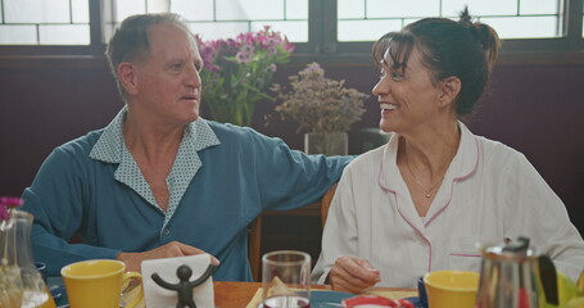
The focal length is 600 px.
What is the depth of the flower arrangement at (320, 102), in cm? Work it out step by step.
Edge pixels: (274, 97), (368, 97)
True size ≈ 37.9 cm
Apparent size = 368 − 274 = 94 px
Depth = focal length × true size ÷ apparent size = 600 × 37.9 ÷ 94 = 241.9 cm
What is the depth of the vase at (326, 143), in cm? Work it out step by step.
Edge pixels: (304, 145), (348, 143)
True size ≈ 17.5 cm
Apparent size = √((348 − 304)² + (145 − 143)²) = 44 px
Depth = focal length × true size ÷ apparent size = 600 × 17.5 ÷ 44 = 238.6 cm
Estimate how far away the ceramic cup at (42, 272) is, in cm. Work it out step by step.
Edge pixels: (35, 262), (47, 283)
True size ≈ 4.4 cm
Apparent size = √((47 − 35)² + (283 − 262)²) = 24 px
Depth = focal length × true size ÷ apparent size = 600 × 4.4 ÷ 24 = 110.0 cm
